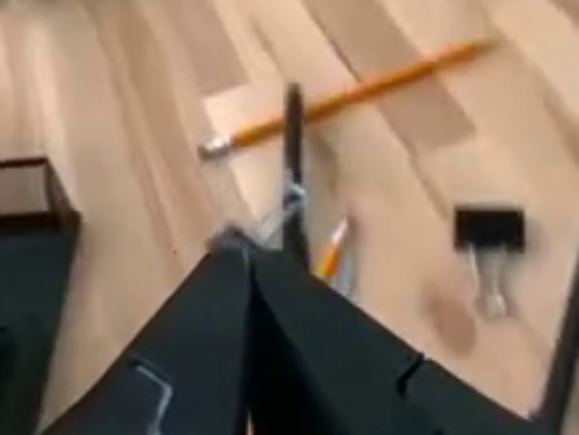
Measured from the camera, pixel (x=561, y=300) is 41.0 centimeters away.
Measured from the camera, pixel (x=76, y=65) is 56.9 centimeters away.
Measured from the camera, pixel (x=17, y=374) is 38.8 centimeters away.
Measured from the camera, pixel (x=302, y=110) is 49.9 centimeters away.
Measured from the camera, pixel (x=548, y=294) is 41.2 centimeters away.
